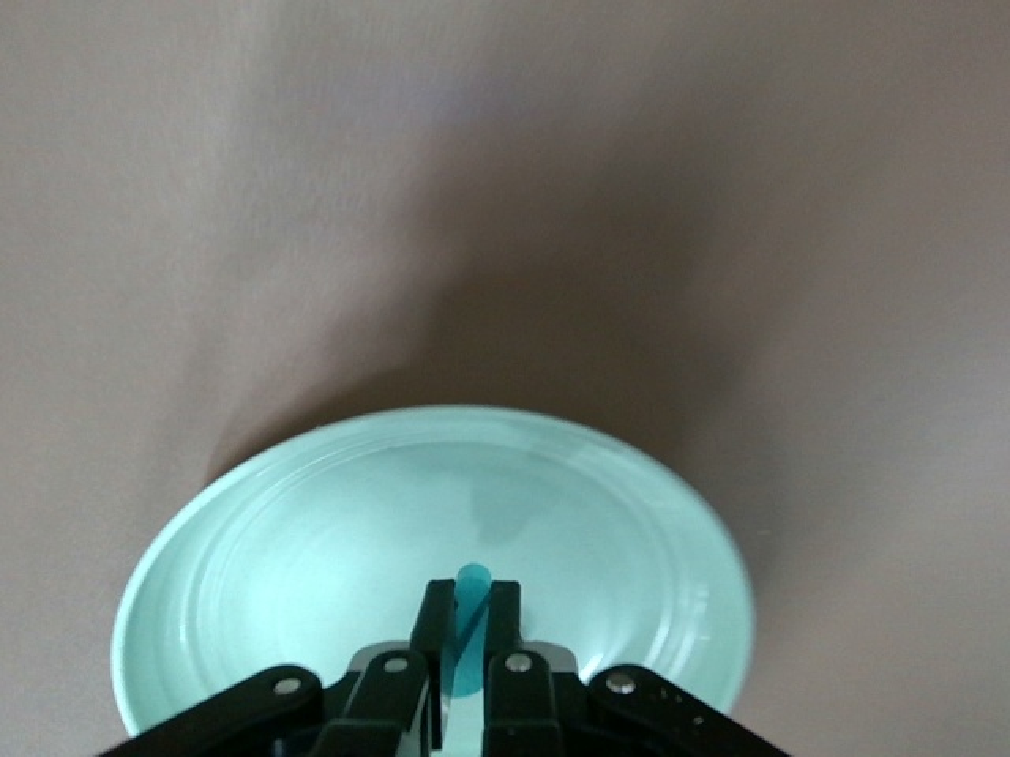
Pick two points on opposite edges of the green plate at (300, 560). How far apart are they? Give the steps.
Actual size ≈ 17.0 cm
Edge pixels: (132, 575), (736, 552)
Size in the image = √((736 - 132)² + (575 - 552)²) = 604 px
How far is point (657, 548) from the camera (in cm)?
19.8
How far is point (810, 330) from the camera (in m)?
0.19
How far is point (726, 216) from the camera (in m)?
0.17
